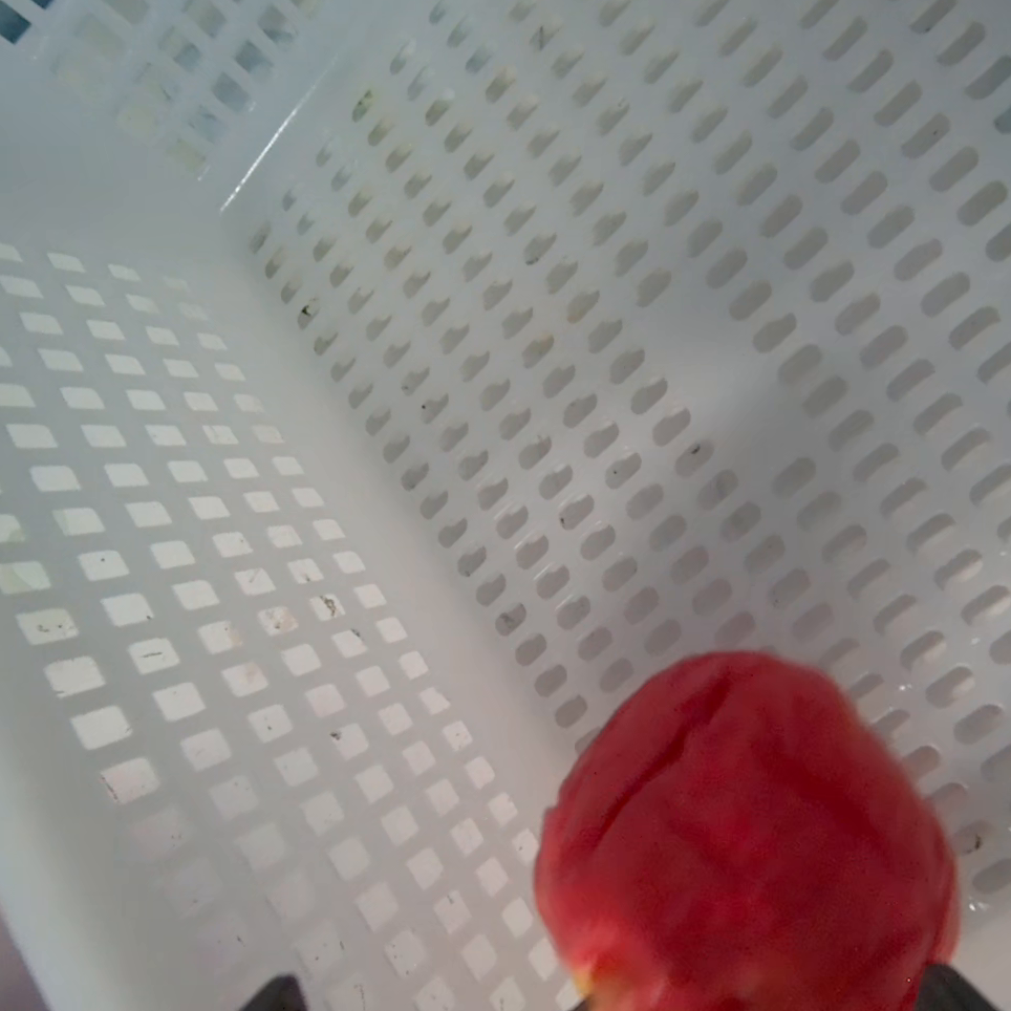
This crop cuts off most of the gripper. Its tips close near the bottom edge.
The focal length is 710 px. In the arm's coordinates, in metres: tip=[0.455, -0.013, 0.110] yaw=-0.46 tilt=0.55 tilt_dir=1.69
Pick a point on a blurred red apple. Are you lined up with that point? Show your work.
Blurred red apple: pixel (741, 891)
Going straight down, the gripper lands at: (645, 902)
Error right in the image: about 0.017 m
Error up in the image: about 0.003 m
Image right, in the arm's axes = (cos(yaw), sin(yaw)) = (cos(-0.46), sin(-0.46)) = (0.896, -0.444)
Image up, in the arm's axes = (-sin(yaw), cos(yaw)) = (0.444, 0.896)
Move = error right * image right + error up * image up = 0.017 * (0.896, -0.444) + 0.003 * (0.444, 0.896) = (0.017, -0.005) m
Target = tip + move = (0.455, -0.013) + (0.017, -0.005) = (0.472, -0.018) m
Distance to move = sqrt(0.017^2 + (-0.005)^2) = 0.018 m
Lined up (within 0.02 m)? 0.018 < 0.02, so yes
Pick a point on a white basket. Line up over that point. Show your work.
White basket: pixel (775, 325)
Going straight down, the gripper lands at: (645, 902)
Error right in the image: about 0.017 m
Error up in the image: about 0.110 m
Image right, in the arm's axes = (cos(yaw), sin(yaw)) = (cos(-0.46), sin(-0.46)) = (0.896, -0.444)
Image up, in the arm's axes = (-sin(yaw), cos(yaw)) = (0.444, 0.896)
Move = error right * image right + error up * image up = 0.017 * (0.896, -0.444) + 0.110 * (0.444, 0.896) = (0.064, 0.091) m
Target = tip + move = (0.455, -0.013) + (0.064, 0.091) = (0.519, 0.078) m
Distance to move = sqrt(0.064^2 + 0.091^2) = 0.111 m
Lined up before the move (within 0.02 m)? 0.111 >= 0.02, so no
